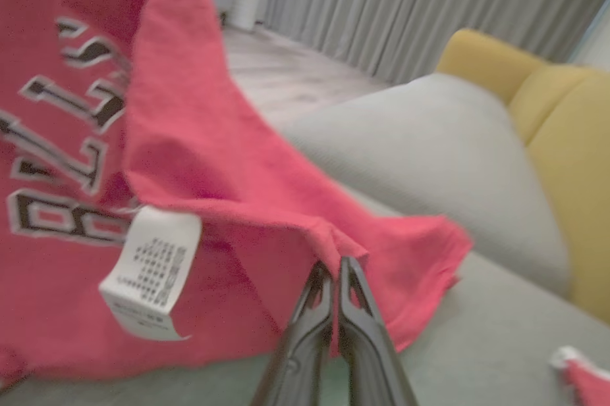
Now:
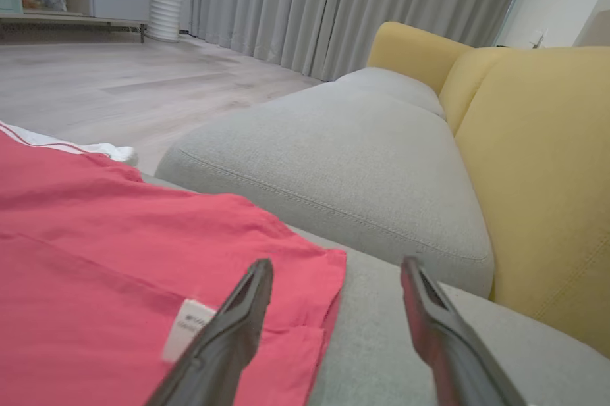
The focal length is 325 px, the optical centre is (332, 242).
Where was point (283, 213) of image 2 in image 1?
[378, 202]
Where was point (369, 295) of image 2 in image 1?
[481, 279]
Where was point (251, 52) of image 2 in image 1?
[320, 48]
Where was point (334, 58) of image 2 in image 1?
[401, 59]
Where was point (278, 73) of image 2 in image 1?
[344, 70]
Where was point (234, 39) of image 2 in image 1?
[305, 33]
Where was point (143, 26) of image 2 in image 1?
[223, 14]
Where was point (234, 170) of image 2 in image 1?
[339, 158]
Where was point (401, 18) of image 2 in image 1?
[477, 23]
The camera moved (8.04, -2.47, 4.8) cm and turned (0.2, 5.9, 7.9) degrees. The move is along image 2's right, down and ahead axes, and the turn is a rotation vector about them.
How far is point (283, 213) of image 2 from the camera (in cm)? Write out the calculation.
In image 1: (378, 202)
Lens distortion: small
With the camera's turn undone = (378, 202) rotated by (-0.2, -5.9, -7.9) degrees = (339, 200)
Parallax in x = 339 - 283 = 56 px
Pixels from centre = 339 - 332 = 7 px
Depth = (focal length * move right - pixels from centre * move ahead) / parallax = (325 * 8.04 - 7 * 4.8) / 56 = (2613 - 33.6) / 56 = 2579.4 / 56 = 46.1 cm
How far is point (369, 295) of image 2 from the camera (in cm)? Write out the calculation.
In image 1: (481, 279)
Lens distortion: small
With the camera's turn undone = (481, 279) rotated by (-0.2, -5.9, -7.9) degrees = (446, 261)
Parallax in x = 446 - 369 = 77 px
Pixels from centre = 446 - 332 = 114 px
Depth = (focal length * move right - pixels from centre * move ahead) / parallax = (325 * 8.04 - 114 * 4.8) / 77 = (2613 - 547.2) / 77 = 2065.8 / 77 = 26.8 cm
